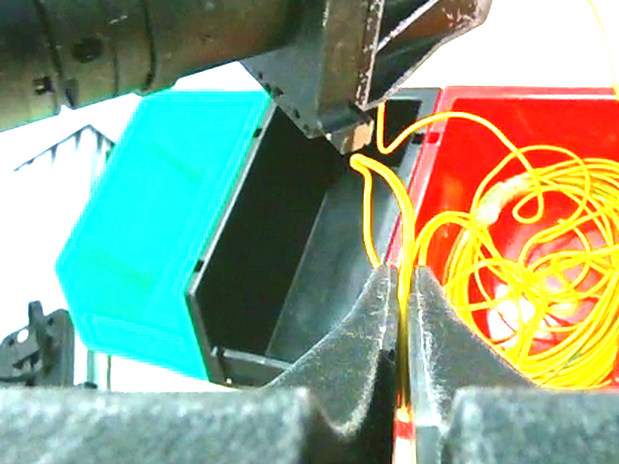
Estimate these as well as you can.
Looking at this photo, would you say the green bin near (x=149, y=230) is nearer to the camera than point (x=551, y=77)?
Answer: No.
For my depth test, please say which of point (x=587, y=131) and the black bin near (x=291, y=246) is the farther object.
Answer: The black bin near (x=291, y=246).
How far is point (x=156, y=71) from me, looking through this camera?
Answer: 0.146 m.
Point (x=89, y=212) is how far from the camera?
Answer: 0.451 m.
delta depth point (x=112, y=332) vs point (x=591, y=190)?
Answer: 0.108 m.
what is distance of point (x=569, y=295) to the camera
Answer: 0.326 m.
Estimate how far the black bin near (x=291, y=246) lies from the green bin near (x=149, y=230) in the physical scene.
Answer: 0.119 m.
